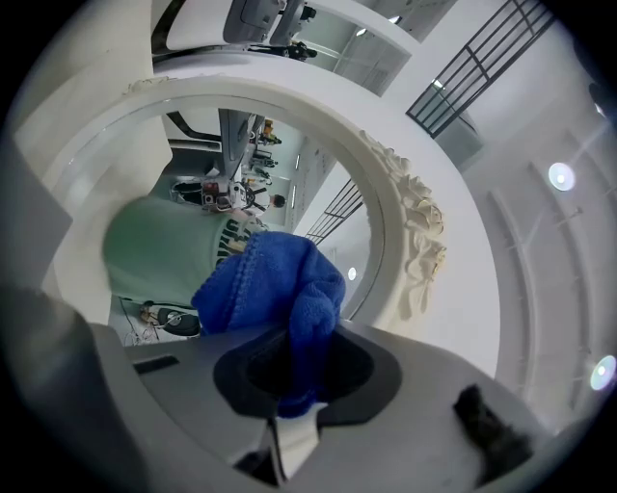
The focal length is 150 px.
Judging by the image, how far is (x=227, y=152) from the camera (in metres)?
0.715

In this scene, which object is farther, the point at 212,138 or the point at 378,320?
the point at 212,138

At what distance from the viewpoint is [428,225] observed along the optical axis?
0.505 feet

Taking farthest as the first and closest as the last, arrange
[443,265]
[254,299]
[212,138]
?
[212,138] → [443,265] → [254,299]

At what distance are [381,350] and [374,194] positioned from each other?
206 millimetres

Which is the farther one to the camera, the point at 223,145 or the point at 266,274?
the point at 223,145

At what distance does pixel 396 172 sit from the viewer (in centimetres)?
19.1

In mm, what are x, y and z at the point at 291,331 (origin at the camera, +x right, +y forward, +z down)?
(-12, 82, 53)

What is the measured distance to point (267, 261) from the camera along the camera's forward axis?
0.109 m

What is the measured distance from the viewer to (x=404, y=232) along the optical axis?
15.0cm

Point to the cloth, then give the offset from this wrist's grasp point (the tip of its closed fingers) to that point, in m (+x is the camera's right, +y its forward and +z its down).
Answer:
[275, 285], offset (-0.020, 0.000, -0.023)

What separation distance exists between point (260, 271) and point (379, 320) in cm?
10.0

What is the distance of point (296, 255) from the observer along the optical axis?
11.5 centimetres

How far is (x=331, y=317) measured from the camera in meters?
0.086

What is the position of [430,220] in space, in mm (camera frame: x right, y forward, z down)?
(154, 155, -32)

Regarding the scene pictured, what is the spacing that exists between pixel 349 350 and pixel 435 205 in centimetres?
21.4

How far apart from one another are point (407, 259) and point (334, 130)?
9.95 inches

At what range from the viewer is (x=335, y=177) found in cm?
288.0
